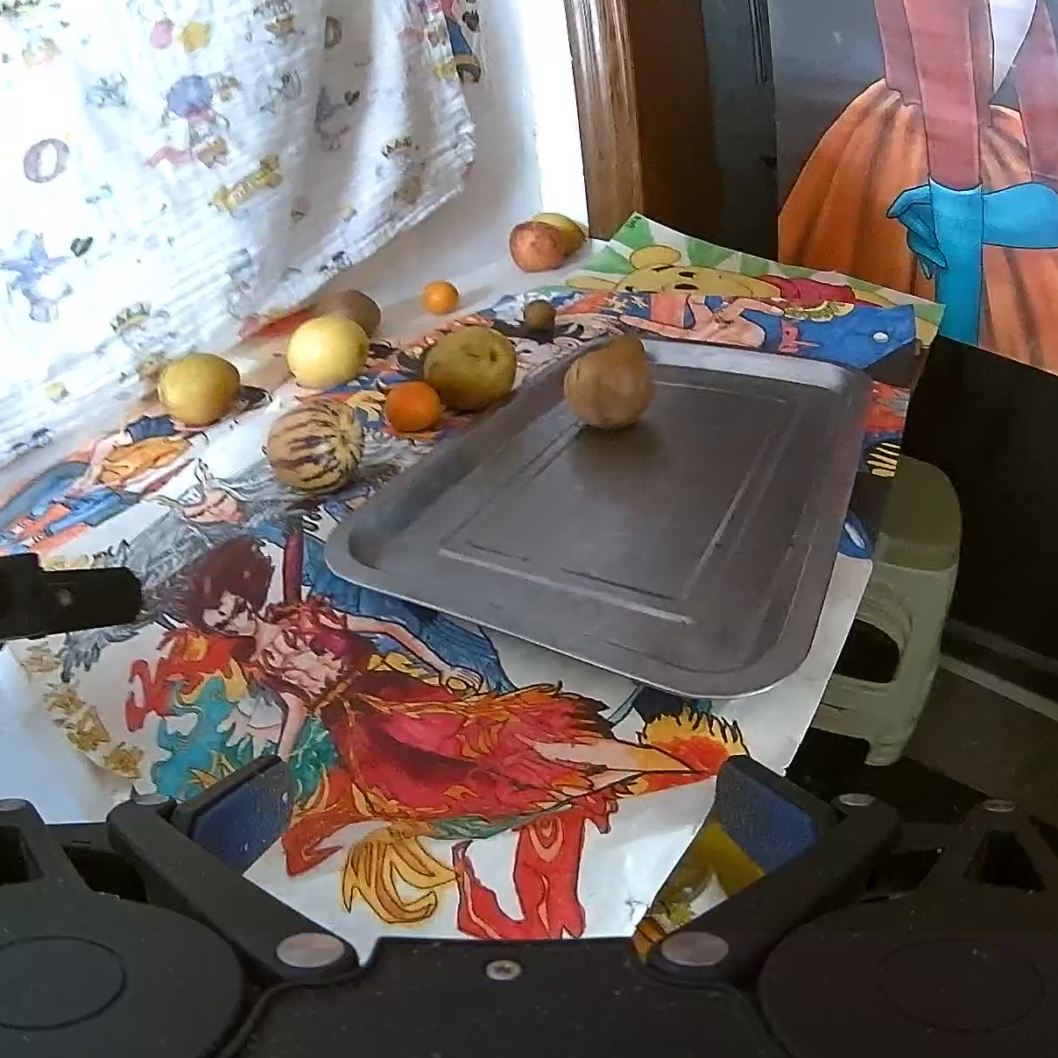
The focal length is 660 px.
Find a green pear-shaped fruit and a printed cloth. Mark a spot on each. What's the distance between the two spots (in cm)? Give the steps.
Green pear-shaped fruit: pixel (472, 366), depth ≈ 35.6 cm
Printed cloth: pixel (102, 176), depth ≈ 32.5 cm
Difference across the image ≈ 31.6 cm
Depth difference = 35.6 − 32.5 = 3.1 cm
Distance = √(difference across the image² + depth difference²) = √(31.6² + 3.1²) = 31.8 cm
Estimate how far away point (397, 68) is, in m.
0.459
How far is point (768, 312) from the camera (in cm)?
42.0
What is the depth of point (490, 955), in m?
0.056
